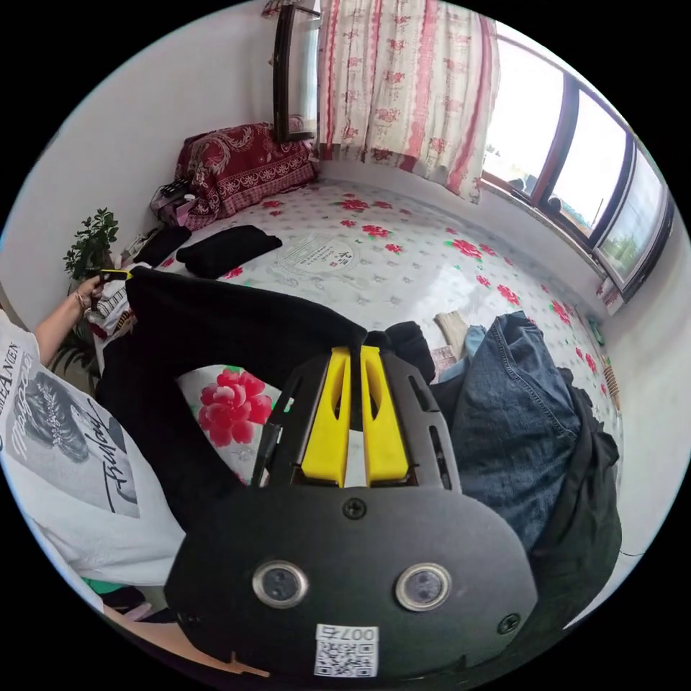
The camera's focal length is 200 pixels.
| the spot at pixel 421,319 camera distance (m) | 0.64 |
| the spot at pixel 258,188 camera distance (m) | 1.04 |
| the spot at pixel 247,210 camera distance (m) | 1.05 |
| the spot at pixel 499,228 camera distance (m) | 1.03 |
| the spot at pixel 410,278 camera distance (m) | 0.75 |
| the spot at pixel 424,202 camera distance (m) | 1.20 |
